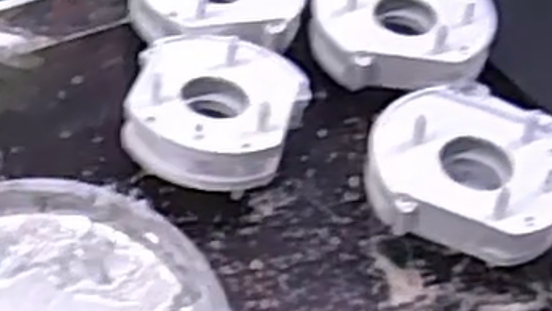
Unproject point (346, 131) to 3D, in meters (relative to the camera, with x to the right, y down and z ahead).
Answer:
(0.028, -0.010, 0.438)

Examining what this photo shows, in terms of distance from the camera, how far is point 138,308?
0.370 metres

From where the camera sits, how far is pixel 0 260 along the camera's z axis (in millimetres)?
375

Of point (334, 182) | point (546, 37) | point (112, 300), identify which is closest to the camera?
point (112, 300)

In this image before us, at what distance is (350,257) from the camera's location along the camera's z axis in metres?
0.400

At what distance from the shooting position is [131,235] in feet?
1.281

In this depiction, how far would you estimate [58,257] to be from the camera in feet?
1.245

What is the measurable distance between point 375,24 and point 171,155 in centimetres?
11.2

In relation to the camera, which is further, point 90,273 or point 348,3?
point 348,3

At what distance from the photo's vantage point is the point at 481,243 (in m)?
0.383

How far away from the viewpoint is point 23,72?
437mm

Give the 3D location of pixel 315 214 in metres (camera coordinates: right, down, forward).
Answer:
(0.014, 0.022, 0.411)

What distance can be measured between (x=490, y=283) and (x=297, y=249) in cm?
7.0

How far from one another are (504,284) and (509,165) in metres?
0.043

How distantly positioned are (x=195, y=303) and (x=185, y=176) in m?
0.046

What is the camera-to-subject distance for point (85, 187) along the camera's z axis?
38.5 centimetres

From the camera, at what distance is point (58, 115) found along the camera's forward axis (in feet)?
1.393

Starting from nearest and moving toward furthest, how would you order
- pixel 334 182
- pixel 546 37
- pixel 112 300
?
1. pixel 112 300
2. pixel 334 182
3. pixel 546 37

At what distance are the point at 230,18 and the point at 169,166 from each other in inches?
3.14

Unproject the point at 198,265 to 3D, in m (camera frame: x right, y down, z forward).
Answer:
(-0.027, 0.038, 0.374)

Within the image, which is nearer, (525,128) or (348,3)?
(525,128)

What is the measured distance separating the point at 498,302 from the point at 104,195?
0.145m

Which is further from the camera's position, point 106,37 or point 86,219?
point 106,37
